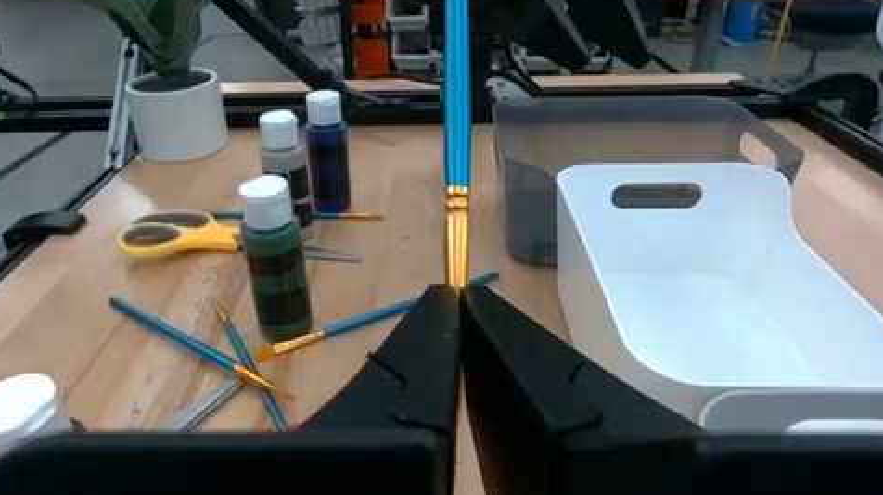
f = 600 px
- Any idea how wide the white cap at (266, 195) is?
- 2.6cm.
